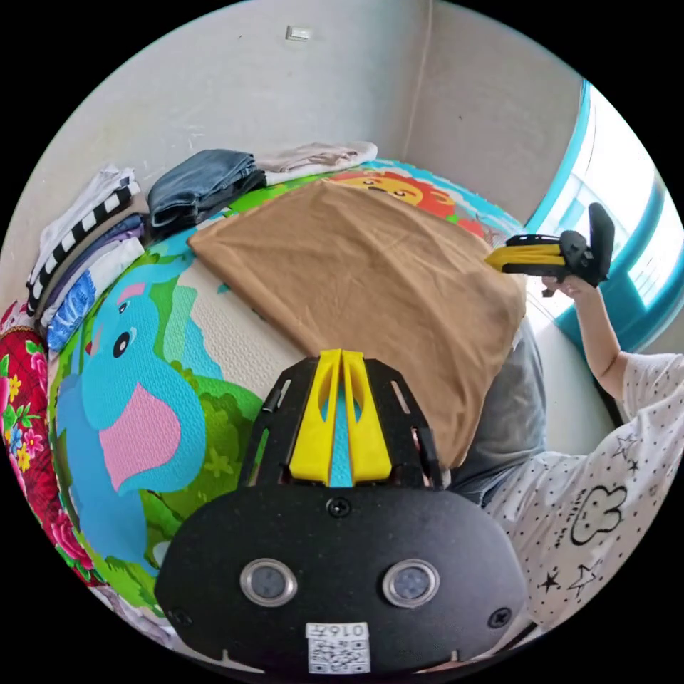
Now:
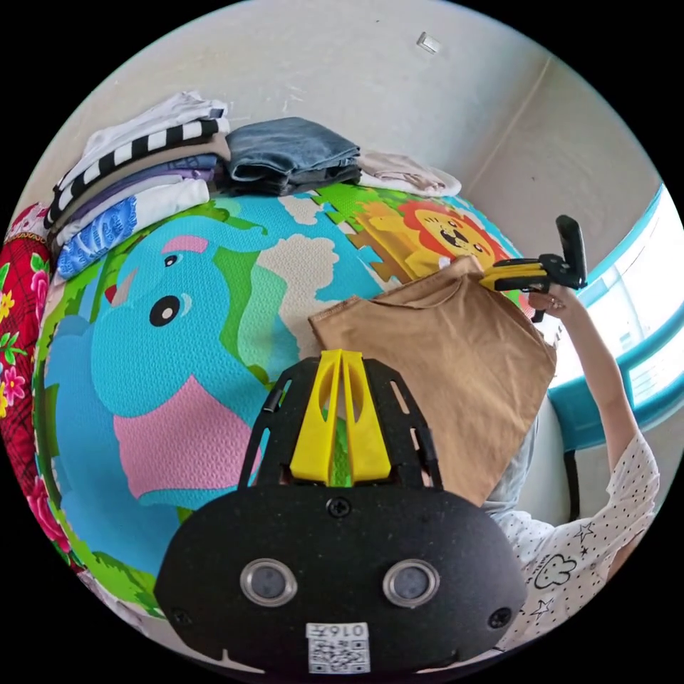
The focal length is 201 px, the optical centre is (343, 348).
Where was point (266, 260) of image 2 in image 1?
[184, 279]
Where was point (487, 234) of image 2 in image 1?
[415, 180]
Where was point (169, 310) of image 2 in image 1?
[123, 343]
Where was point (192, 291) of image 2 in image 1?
[136, 323]
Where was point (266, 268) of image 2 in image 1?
[183, 286]
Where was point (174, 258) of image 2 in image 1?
[125, 305]
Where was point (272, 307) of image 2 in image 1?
[186, 313]
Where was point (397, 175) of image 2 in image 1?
[303, 161]
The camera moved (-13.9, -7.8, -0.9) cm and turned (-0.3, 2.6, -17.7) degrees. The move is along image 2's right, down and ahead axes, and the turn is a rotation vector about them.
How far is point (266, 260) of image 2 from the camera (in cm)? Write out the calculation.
Same point in image 1: (184, 279)
Lens distortion: too large to triangulate
Depth by eye ≈ 29.7 cm
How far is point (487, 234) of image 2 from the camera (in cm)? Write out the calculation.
Same point in image 1: (415, 180)
Lens distortion: too large to triangulate
Depth by eye ≈ 57.4 cm
